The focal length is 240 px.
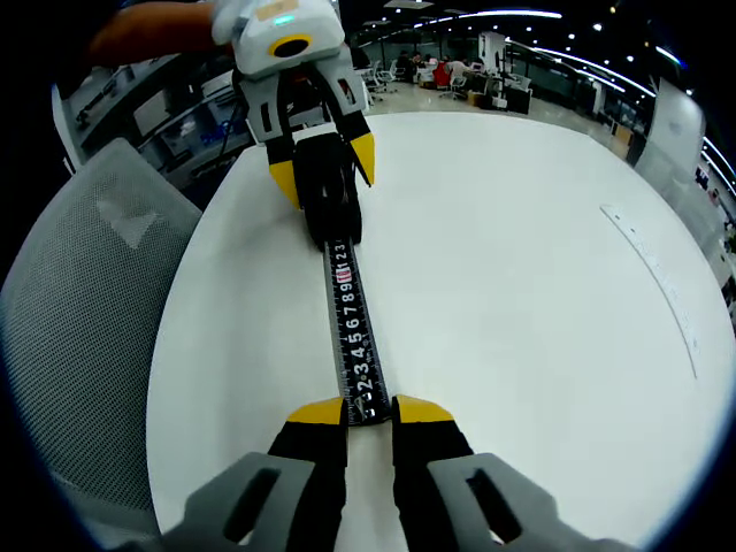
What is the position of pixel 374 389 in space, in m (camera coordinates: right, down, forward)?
(0.001, 0.057, 0.125)

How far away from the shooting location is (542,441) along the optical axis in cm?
9.8

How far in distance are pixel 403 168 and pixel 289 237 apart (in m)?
0.172

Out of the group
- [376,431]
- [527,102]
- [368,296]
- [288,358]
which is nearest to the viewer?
[376,431]

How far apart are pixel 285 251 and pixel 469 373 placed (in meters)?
0.182

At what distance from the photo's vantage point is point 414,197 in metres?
0.246

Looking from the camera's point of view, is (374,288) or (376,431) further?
(374,288)

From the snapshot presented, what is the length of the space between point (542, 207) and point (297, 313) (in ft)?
0.934

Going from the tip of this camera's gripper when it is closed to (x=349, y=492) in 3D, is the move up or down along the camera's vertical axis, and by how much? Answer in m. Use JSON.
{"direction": "down", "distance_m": 0.054}

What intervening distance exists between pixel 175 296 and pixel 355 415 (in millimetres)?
226

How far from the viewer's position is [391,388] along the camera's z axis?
13.5 centimetres

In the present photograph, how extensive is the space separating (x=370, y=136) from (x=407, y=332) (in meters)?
0.158

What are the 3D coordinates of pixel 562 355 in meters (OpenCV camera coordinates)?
(0.135, 0.051, 0.128)

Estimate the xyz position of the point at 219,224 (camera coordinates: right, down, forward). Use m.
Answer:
(-0.199, -0.078, 0.264)

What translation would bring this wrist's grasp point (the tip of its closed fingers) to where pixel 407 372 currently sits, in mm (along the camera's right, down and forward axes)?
(17, -9, 14)

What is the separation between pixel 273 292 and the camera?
18.6 centimetres

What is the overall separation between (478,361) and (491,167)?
280mm

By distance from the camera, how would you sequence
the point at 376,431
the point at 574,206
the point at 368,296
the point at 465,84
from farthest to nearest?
1. the point at 465,84
2. the point at 574,206
3. the point at 368,296
4. the point at 376,431

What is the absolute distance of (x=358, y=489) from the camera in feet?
0.324

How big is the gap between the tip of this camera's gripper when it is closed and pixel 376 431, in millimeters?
22

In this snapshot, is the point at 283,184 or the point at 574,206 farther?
the point at 574,206

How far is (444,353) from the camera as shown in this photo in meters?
0.144

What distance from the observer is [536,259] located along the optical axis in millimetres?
182

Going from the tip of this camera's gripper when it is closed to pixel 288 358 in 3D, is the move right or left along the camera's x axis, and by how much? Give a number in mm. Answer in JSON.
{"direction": "left", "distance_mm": 61}

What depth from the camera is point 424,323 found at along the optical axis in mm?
158

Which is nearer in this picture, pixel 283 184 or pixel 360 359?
pixel 360 359

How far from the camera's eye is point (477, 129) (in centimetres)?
39.7
